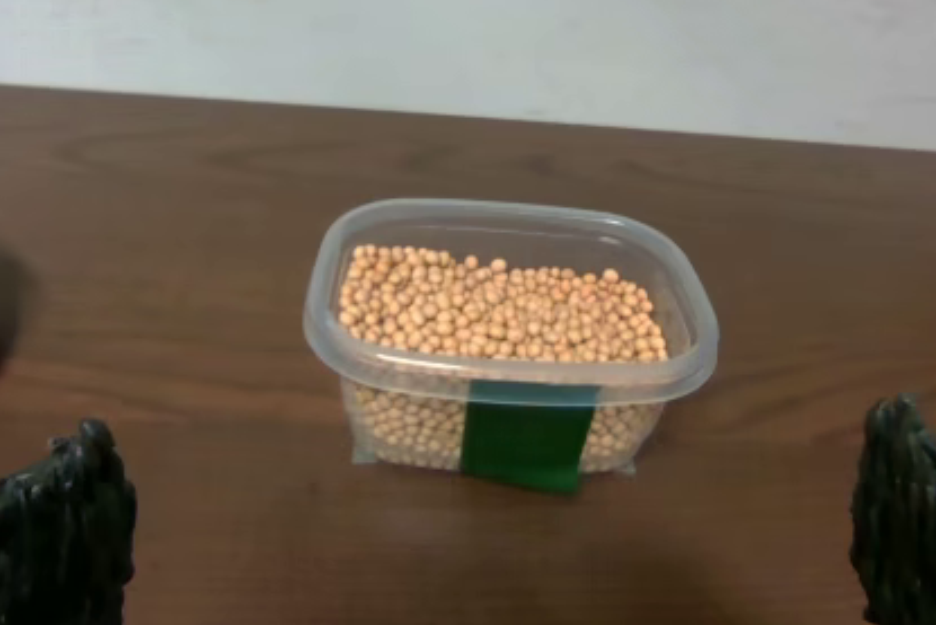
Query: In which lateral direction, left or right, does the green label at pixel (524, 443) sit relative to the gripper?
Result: For the green label at pixel (524, 443), it's right.
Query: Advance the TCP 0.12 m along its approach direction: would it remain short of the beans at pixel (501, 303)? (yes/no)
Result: yes
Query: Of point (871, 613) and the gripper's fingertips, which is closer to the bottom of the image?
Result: Point (871, 613) is nearer the bottom of the image than the gripper's fingertips.
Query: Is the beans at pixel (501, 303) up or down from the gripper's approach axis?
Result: In gripper coordinates, the vertical direction toward the beans at pixel (501, 303) is down.
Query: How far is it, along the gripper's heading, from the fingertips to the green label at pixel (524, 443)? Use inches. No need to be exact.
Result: 6 in more.
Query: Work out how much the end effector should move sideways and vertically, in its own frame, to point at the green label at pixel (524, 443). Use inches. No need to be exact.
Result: It's 1 in to the right and 5 in down in the gripper's frame.
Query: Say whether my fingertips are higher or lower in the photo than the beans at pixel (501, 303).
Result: In the photo, the fingertips appear lower than the beans at pixel (501, 303).
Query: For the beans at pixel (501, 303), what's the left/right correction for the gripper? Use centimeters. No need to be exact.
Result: Looks like 1 cm to the right.
